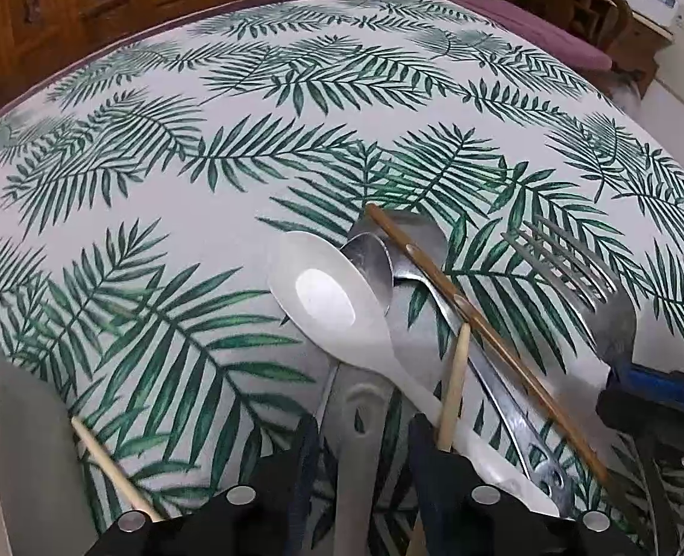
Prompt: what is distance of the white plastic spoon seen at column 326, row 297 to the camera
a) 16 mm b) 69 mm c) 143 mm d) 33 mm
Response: c) 143 mm

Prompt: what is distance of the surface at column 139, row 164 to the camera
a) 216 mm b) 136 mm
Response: a) 216 mm

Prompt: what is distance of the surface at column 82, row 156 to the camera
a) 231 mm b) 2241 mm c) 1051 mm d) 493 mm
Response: a) 231 mm

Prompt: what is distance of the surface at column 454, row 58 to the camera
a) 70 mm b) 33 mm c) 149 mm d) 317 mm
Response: d) 317 mm

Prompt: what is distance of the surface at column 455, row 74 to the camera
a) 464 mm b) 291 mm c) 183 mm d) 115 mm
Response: b) 291 mm

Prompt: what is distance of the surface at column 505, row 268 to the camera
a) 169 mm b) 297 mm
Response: a) 169 mm

